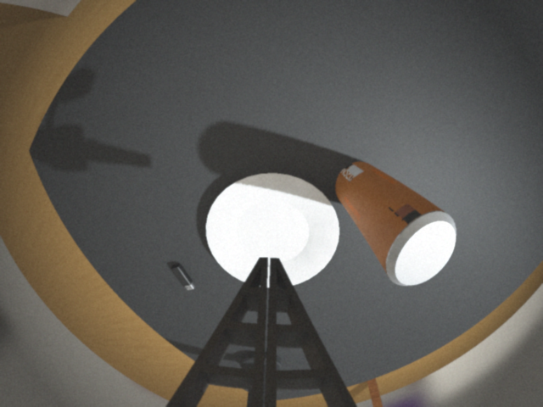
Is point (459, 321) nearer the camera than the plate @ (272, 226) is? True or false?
False

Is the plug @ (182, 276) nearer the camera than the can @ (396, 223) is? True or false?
False

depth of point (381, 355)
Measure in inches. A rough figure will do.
It's roughly 15 in from the lens.

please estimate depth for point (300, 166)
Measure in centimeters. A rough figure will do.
Around 22 cm.

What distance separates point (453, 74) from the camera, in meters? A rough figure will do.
Somewhere near 0.16 m.

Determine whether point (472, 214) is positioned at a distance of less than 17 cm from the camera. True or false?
False

